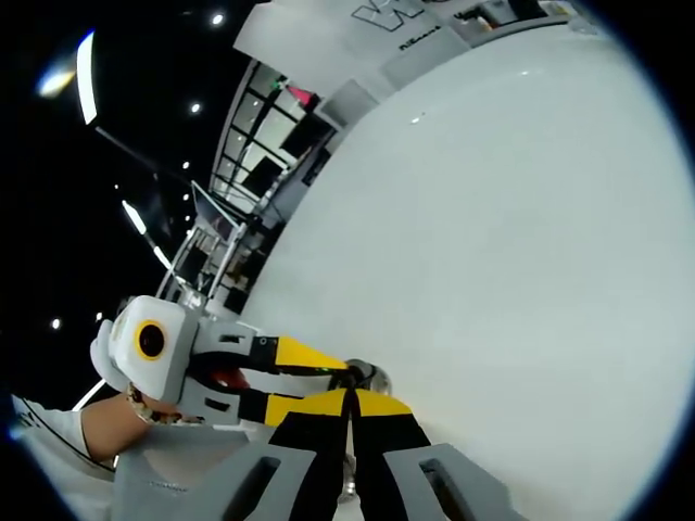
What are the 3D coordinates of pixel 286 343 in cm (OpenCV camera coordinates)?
(-4.3, 4.5, 14.4)

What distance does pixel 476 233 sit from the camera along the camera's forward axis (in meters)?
0.14

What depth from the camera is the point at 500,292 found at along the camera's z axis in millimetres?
111

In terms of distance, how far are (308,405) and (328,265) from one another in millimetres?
224

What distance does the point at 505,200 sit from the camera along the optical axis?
134mm

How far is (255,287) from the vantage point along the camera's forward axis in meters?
0.57

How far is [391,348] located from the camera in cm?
15.2

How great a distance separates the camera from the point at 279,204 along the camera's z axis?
220.0 cm

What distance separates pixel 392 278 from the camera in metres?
0.19

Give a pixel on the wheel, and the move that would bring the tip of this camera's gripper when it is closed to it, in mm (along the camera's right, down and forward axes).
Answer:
[371,376], offset (9, -2, 2)

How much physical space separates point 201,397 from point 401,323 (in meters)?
0.15

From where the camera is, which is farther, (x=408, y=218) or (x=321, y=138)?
(x=321, y=138)

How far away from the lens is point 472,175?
173mm

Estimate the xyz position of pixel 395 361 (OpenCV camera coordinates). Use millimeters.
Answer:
(30, 57, 143)

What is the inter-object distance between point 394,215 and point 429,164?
0.268ft

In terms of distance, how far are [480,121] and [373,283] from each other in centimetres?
24.4

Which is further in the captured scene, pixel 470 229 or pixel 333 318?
pixel 333 318

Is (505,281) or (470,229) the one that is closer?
(505,281)
